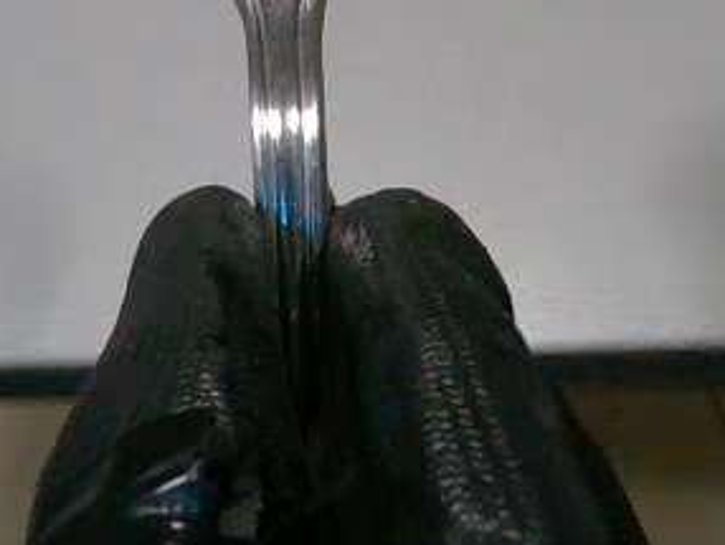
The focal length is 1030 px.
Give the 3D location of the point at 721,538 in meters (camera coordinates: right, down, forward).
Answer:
(0.279, 0.206, 0.887)

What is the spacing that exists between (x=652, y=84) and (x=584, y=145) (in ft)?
0.10

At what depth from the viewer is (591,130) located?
0.889ft

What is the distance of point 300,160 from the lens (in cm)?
10.3

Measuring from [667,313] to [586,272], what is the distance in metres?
0.02

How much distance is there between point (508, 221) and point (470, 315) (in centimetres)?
18.1

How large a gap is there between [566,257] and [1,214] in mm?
148

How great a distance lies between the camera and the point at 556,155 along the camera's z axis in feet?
0.87

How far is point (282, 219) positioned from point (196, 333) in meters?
0.03

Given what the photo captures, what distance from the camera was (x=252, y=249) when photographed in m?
0.09

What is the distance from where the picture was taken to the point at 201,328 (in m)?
0.07

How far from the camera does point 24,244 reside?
264 millimetres

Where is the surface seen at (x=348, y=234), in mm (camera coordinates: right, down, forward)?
(-1, -3, 92)

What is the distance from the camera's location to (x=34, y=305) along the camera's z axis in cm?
25.1

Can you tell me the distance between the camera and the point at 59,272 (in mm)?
257

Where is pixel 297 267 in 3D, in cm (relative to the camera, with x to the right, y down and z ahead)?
(-0.6, -0.1, 9.9)

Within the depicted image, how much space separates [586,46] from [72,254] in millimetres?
152

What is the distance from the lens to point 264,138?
105 mm
